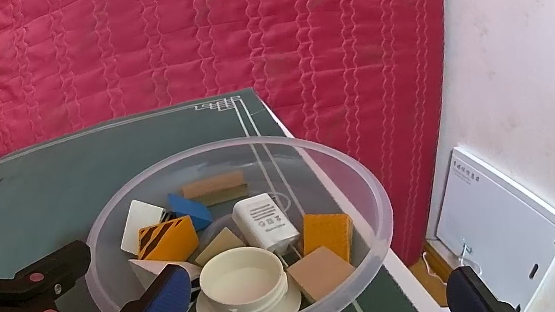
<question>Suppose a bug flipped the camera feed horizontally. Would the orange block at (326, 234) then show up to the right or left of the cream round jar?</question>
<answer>Left</answer>
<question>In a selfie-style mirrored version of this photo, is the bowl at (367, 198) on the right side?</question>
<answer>No</answer>
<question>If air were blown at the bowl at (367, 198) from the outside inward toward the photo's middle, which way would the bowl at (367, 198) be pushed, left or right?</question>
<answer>Left</answer>
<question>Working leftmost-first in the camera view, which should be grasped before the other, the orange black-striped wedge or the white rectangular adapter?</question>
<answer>The orange black-striped wedge</answer>
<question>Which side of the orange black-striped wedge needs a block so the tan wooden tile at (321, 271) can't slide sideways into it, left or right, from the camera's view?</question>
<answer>Right</answer>
